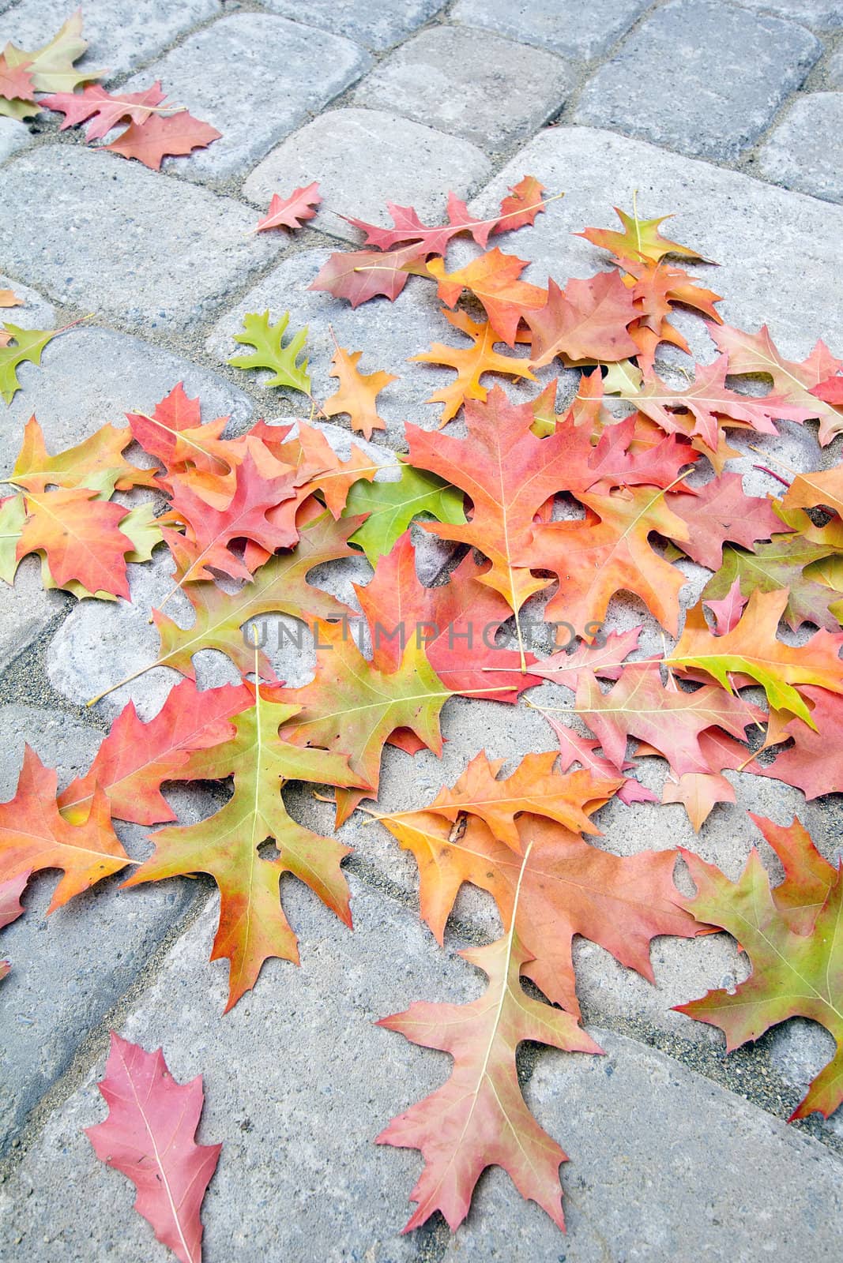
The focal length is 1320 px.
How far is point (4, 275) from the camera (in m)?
0.732
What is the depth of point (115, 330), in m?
0.703
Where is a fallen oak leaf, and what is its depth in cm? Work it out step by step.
Pixel: (248, 831)
Edge pixels: (227, 1010), (268, 687)
Size in pixels = √((268 - 227)² + (1010 - 687)²) = 326 px
True size ≈ 12.5 cm
Depth = focal length × true size / size in pixels = 1320 × 12.5 / 326 = 50.6 cm
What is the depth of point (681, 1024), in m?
0.488
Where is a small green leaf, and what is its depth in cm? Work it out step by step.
Pixel: (400, 508)
Edge pixels: (349, 538), (457, 488)
Size in pixels = √((457 - 349)² + (538 - 488)²) = 119 px
True size ≈ 5.5 cm
Depth = focal length × true size / size in pixels = 1320 × 5.5 / 119 = 61.0 cm
